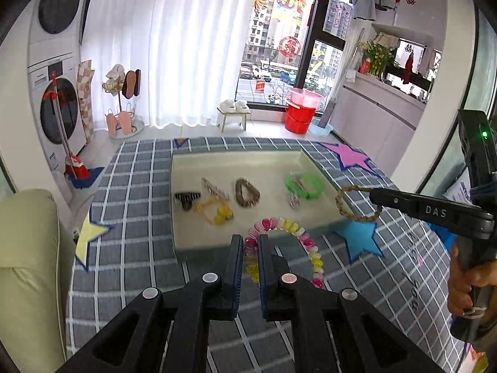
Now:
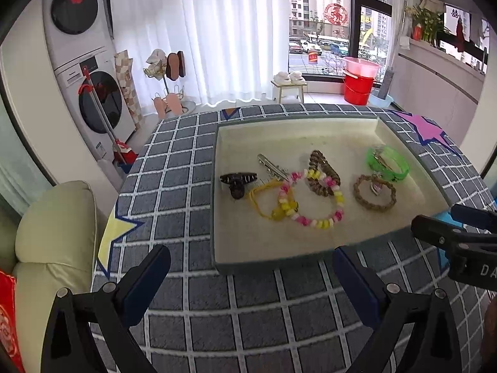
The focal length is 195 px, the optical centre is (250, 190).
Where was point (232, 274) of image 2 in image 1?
[185, 261]
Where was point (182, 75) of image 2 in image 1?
[136, 94]
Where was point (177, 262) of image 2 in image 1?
[145, 255]
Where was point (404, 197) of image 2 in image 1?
[316, 210]
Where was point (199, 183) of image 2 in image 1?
[158, 198]
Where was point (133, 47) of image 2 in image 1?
[97, 58]
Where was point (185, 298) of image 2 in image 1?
[153, 279]
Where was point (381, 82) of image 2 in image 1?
[322, 112]
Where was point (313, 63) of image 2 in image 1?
[259, 91]
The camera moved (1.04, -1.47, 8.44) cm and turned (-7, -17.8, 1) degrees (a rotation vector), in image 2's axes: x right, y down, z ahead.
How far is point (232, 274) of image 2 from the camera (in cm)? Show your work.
In image 1: (185, 261)
Lens distortion: too large to triangulate
Estimated depth: about 16.2 cm
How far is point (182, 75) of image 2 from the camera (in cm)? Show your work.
In image 1: (136, 94)
Lens distortion: too large to triangulate
Estimated depth: about 140.8 cm
